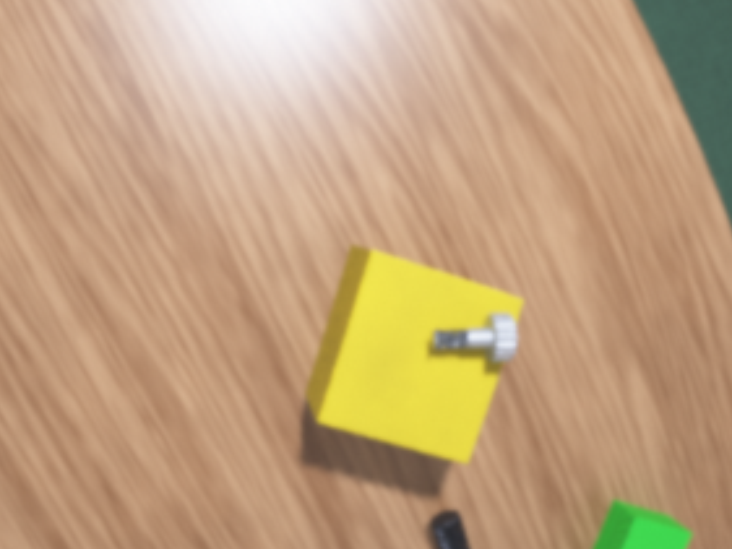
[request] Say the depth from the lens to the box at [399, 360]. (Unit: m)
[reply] 0.333 m.
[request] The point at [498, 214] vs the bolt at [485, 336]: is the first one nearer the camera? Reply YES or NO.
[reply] NO.
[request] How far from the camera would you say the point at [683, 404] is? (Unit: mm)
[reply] 419 mm.
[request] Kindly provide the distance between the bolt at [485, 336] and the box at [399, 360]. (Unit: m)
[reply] 0.036 m.
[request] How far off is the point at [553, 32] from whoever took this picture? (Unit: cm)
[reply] 39.1 cm.
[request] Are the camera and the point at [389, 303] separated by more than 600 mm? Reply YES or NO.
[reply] NO.
